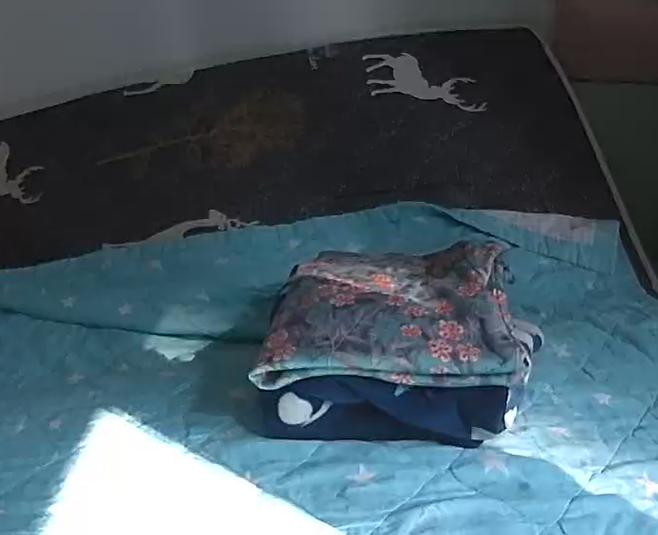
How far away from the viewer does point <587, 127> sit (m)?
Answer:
1.146 m
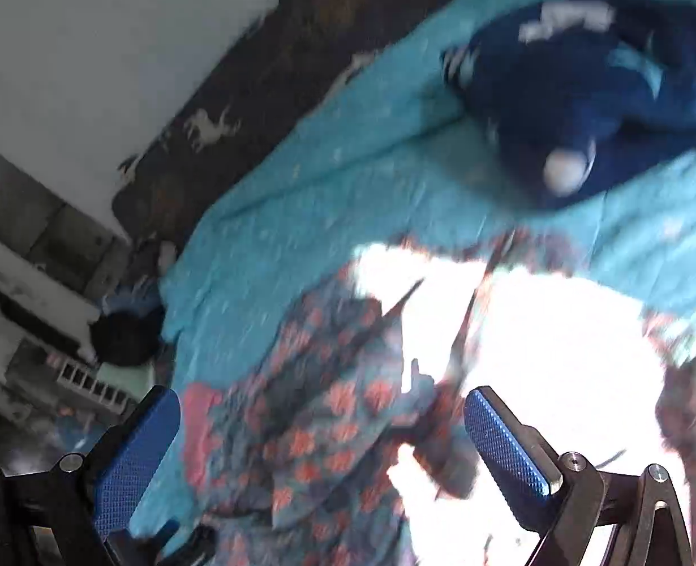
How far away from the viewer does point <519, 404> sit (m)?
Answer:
0.143 m
